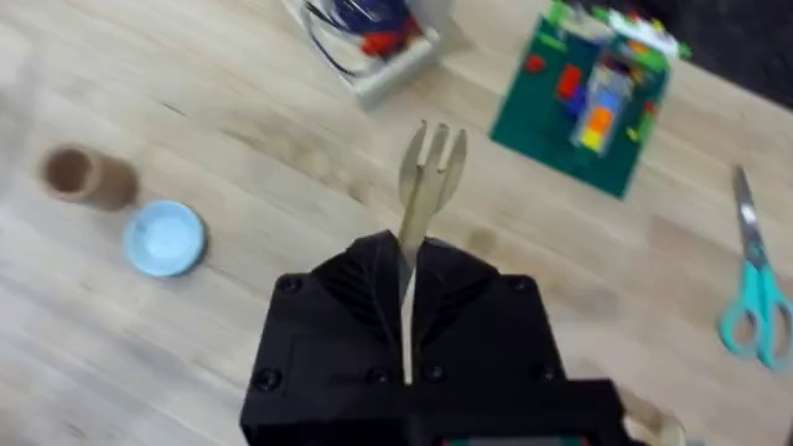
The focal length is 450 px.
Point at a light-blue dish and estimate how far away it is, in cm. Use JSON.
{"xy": [165, 239], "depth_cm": 47.8}
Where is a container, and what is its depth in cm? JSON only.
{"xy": [74, 175], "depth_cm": 46.3}
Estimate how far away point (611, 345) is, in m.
0.48
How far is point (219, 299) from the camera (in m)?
0.48
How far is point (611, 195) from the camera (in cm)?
50.7
